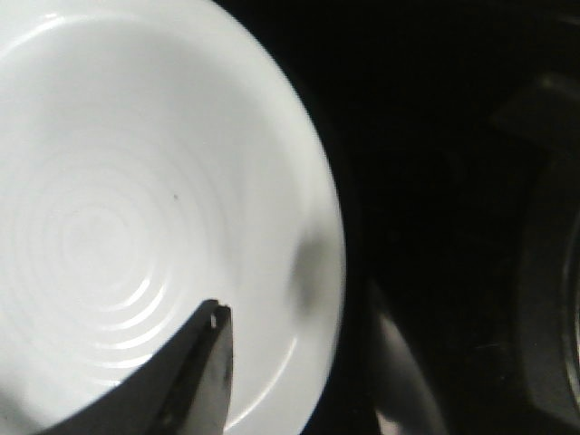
**How much distance separates the camera from the spot at pixel (527, 215)? A rough figure will do.**
0.12 m

**How far off is the spot at pixel (279, 189) from whoever took this picture? A rough figure will do.**
0.13 m

**For this image, determine the depth of the spot at pixel (363, 320). A rough figure will do.**
0.11 m

**Give me the depth of the spot at pixel (264, 43). A rough figure will do.**
0.15 m

**Can you measure the spot at pixel (254, 313) to the spot at pixel (264, 43)? A rough figure will do.**
0.09 m

**What's the range from the camera to the spot at pixel (254, 313)? A rough figure will do.**
0.14 m

